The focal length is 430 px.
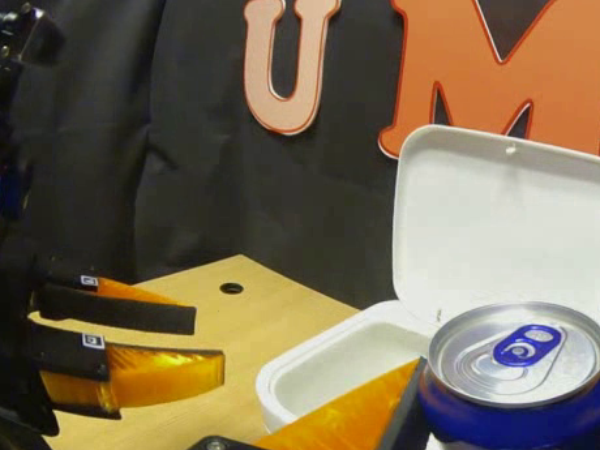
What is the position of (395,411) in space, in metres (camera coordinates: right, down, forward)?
(0.022, 0.058, 0.108)

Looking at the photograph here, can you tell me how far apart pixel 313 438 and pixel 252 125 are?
27.29 inches

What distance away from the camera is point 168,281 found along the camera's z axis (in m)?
0.782

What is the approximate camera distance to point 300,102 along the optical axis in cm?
65.2

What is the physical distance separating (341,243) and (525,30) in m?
0.444

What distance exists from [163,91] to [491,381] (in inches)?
31.67

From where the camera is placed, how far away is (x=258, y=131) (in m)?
0.733

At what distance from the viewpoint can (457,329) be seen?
4.79 inches

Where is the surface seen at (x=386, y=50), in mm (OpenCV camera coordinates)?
(95, -256, 512)

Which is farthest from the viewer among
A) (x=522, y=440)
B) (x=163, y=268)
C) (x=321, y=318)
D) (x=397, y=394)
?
(x=163, y=268)

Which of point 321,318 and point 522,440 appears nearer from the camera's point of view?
point 522,440

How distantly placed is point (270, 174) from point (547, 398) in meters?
0.686

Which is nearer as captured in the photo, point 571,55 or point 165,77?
point 571,55

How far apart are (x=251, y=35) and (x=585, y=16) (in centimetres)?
54.4

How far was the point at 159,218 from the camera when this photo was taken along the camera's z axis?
2.673ft

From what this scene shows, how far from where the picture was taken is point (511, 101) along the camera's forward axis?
0.406m

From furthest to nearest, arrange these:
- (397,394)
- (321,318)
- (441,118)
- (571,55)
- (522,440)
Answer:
(321,318)
(441,118)
(571,55)
(397,394)
(522,440)

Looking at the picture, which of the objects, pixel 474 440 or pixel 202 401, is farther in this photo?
pixel 202 401

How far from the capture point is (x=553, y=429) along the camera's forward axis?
82mm

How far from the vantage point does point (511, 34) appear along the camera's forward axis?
1.249 feet

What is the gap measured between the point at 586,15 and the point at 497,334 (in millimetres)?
407

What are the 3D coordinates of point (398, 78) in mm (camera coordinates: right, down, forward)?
(114, -211, 512)

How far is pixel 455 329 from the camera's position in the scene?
0.122 meters
